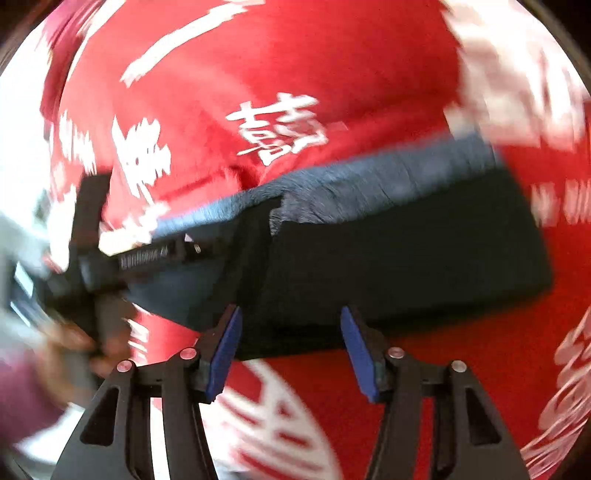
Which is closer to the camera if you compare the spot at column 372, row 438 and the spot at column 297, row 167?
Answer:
spot at column 372, row 438
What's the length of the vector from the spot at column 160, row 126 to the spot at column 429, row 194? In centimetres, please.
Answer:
45.7
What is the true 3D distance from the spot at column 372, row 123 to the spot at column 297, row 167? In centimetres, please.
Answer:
12.5
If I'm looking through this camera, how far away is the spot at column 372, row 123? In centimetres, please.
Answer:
24.2
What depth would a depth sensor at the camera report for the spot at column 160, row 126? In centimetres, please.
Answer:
34.2
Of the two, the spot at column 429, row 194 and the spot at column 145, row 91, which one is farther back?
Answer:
spot at column 145, row 91
